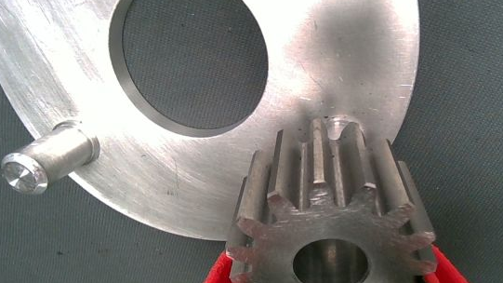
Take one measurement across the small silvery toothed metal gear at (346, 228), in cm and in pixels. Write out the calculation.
Actual size ≈ 4.0 cm
Edge pixels: (238, 201), (430, 249)
Size in the image = sqrt((430 - 238)^2 + (249 - 201)^2) = 198 px
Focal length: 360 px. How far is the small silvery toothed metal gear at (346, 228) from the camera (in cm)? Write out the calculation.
Distance = focal length * actual size / size in the image = 360 * 4.0 / 198 = 7.3 cm
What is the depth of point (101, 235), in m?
0.153
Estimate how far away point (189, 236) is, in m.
0.147
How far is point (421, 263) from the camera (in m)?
0.070
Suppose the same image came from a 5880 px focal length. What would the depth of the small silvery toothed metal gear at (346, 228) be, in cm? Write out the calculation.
Distance = focal length * actual size / size in the image = 5880 * 4.0 / 198 = 118.8 cm
